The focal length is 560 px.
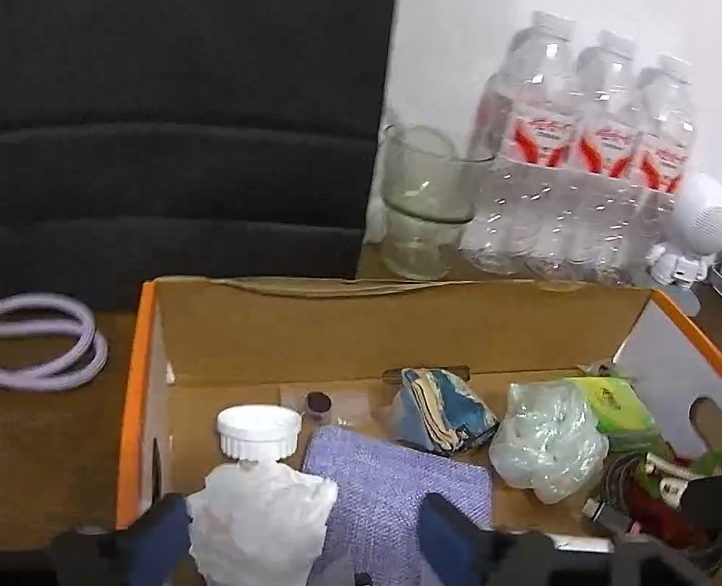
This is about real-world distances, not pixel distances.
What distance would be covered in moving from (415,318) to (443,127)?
0.209 metres

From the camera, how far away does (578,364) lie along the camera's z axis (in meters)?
0.366

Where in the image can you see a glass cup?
[423,204]

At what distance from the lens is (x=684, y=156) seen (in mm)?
431

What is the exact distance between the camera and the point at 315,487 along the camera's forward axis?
8.94 inches

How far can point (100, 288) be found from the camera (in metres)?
0.348

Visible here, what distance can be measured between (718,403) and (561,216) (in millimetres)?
215

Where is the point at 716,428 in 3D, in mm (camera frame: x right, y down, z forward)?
(226, 76, 290)

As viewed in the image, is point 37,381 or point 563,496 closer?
point 563,496

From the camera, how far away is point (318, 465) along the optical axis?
0.260m

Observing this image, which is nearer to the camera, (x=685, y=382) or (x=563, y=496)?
(x=563, y=496)

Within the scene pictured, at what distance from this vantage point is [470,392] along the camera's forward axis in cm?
31.8

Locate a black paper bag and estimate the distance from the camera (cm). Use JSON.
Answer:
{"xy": [188, 71], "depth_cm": 29.4}

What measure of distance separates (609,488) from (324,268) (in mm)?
228

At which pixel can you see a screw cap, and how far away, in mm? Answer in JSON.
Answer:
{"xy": [258, 434], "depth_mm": 249}

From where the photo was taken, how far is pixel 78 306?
0.322 m

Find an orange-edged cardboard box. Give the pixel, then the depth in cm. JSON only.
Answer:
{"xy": [144, 390], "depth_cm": 20.8}

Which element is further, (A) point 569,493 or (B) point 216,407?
(B) point 216,407

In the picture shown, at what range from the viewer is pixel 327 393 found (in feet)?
1.036

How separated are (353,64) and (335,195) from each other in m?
0.085

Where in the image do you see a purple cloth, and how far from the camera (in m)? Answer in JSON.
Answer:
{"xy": [397, 494], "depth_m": 0.256}

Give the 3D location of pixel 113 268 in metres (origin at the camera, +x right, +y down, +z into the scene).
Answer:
(-0.163, -0.020, 0.344)
